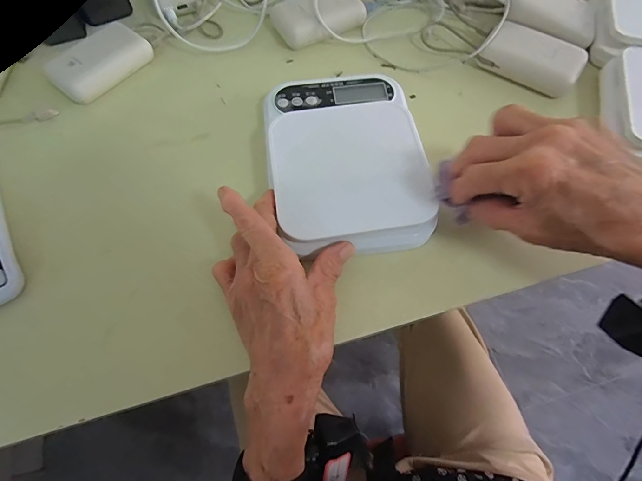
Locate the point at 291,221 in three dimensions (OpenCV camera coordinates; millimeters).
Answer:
(-25, -16, 295)

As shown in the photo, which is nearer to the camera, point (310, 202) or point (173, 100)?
point (310, 202)

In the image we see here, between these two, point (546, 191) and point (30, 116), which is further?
point (30, 116)

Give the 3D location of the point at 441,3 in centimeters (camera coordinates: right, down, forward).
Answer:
(14.7, -29.0, 43.6)

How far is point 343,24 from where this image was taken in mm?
419

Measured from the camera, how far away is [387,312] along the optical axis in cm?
30.1

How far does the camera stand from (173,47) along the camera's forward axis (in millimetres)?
421

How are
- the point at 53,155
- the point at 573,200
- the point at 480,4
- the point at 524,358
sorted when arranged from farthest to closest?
1. the point at 524,358
2. the point at 480,4
3. the point at 53,155
4. the point at 573,200

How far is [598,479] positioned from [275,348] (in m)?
1.08

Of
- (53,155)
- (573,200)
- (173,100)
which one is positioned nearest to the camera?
(573,200)

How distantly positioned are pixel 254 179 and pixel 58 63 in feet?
0.81

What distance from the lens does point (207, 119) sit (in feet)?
1.24

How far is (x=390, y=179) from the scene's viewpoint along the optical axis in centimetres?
30.7

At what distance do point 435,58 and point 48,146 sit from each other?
0.42m

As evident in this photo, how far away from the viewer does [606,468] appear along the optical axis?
0.87 meters

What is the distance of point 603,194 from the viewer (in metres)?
0.20

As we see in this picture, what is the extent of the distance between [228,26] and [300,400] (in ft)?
1.42

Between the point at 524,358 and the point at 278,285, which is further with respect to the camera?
the point at 524,358

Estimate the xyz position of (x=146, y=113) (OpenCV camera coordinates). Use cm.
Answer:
(-18.3, -13.3, 37.2)

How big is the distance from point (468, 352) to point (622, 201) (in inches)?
15.38

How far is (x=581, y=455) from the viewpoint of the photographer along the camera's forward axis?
2.919 ft

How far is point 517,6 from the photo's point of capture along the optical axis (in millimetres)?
394

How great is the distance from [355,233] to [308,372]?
119 millimetres
